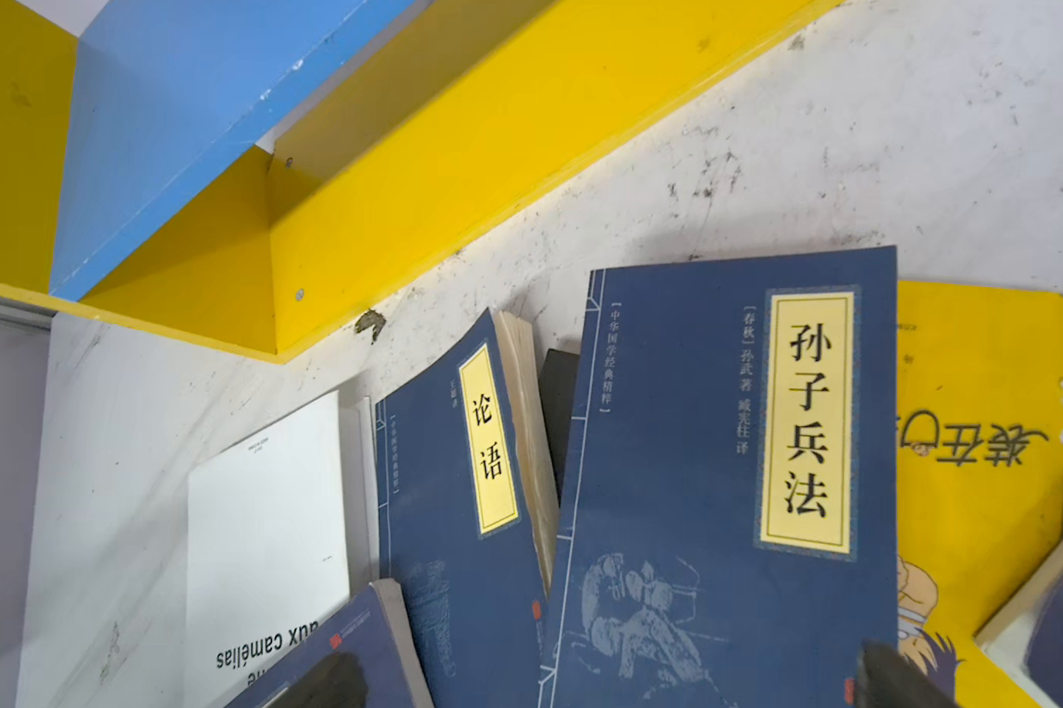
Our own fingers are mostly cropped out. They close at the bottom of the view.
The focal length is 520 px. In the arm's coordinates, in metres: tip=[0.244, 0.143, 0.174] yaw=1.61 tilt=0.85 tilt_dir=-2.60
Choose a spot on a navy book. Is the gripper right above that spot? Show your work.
Navy book: at (725, 572)
Going straight down, the gripper lands at: (743, 592)
Error right in the picture ≈ -0.007 m
Error up in the picture ≈ 0.006 m
Picture right, in the arm's axes = (cos(yaw), sin(yaw)) = (cos(1.61), sin(1.61)) = (-0.039, 0.999)
Picture up, in the arm's axes = (-sin(yaw), cos(yaw)) = (-0.999, -0.039)
Move = error right * picture right + error up * picture up = -0.007 * (-0.039, 0.999) + 0.006 * (-0.999, -0.039) = (-0.006, -0.007) m
New position = tip + move = (0.244, 0.143) + (-0.006, -0.007) = (0.238, 0.136) m
Distance to move = sqrt((-0.006)^2 + (-0.007)^2) = 0.009 m
Lined up (within 0.02 m)? 0.009 < 0.02, so yes
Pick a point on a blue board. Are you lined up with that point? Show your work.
Blue board: at (237, 15)
Going straight down, the gripper lands at: (743, 592)
Error right in the picture ≈ -0.199 m
Error up in the picture ≈ 0.248 m
Picture right, in the arm's axes = (cos(yaw), sin(yaw)) = (cos(1.61), sin(1.61)) = (-0.039, 0.999)
Picture up, in the arm's axes = (-sin(yaw), cos(yaw)) = (-0.999, -0.039)
Move = error right * picture right + error up * picture up = -0.199 * (-0.039, 0.999) + 0.248 * (-0.999, -0.039) = (-0.240, -0.208) m
New position = tip + move = (0.244, 0.143) + (-0.240, -0.208) = (0.004, -0.065) m
Distance to move = sqrt((-0.240)^2 + (-0.208)^2) = 0.318 m
Lined up (within 0.02 m)? 0.318 >= 0.02, so no
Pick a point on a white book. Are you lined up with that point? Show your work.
White book: at (279, 495)
Going straight down, the gripper lands at: (743, 592)
Error right in the picture ≈ -0.313 m
Error up in the picture ≈ 0.040 m
Picture right, in the arm's axes = (cos(yaw), sin(yaw)) = (cos(1.61), sin(1.61)) = (-0.039, 0.999)
Picture up, in the arm's axes = (-sin(yaw), cos(yaw)) = (-0.999, -0.039)
Move = error right * picture right + error up * picture up = -0.313 * (-0.039, 0.999) + 0.040 * (-0.999, -0.039) = (-0.028, -0.314) m
New position = tip + move = (0.244, 0.143) + (-0.028, -0.314) = (0.216, -0.171) m
Distance to move = sqrt((-0.028)^2 + (-0.314)^2) = 0.315 m
Lined up (within 0.02 m)? 0.315 >= 0.02, so no
